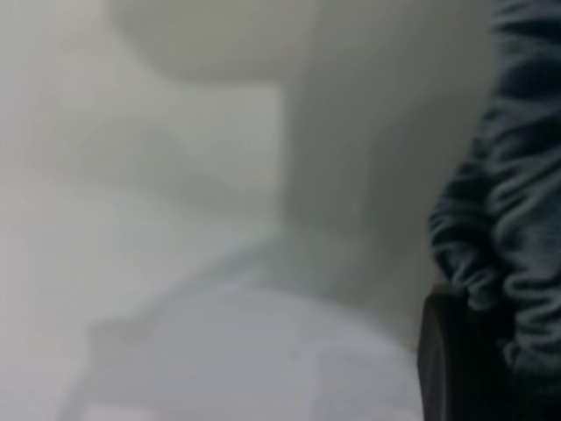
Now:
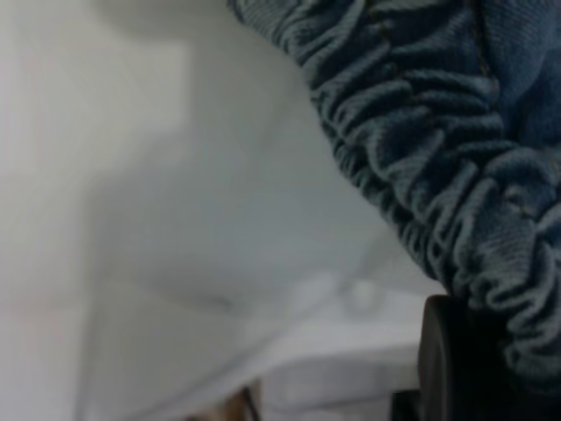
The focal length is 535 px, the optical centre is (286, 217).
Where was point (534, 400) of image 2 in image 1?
on the gripper
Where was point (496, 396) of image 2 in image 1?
on the gripper
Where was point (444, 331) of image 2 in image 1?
on the gripper
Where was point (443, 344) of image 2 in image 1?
on the gripper
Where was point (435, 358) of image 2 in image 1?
on the gripper
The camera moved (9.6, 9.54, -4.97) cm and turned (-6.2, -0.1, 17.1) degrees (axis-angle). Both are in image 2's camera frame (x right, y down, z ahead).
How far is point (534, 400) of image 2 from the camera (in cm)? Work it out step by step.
Same point in image 1: it moves with the camera, so can't triangulate
Estimated depth ~ 9.9 cm
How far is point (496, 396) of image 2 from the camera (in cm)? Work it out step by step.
Same point in image 1: it moves with the camera, so can't triangulate
Estimated depth ~ 8.7 cm
